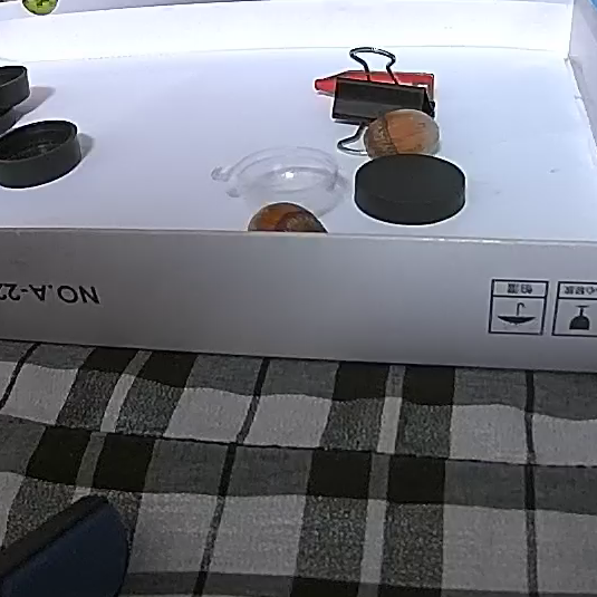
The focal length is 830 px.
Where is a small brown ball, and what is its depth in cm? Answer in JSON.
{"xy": [394, 134], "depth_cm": 25.9}
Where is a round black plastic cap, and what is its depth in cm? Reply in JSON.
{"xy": [35, 154], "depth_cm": 25.5}
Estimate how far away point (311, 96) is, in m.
0.311
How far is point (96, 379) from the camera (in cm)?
18.0
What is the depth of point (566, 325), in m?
0.178
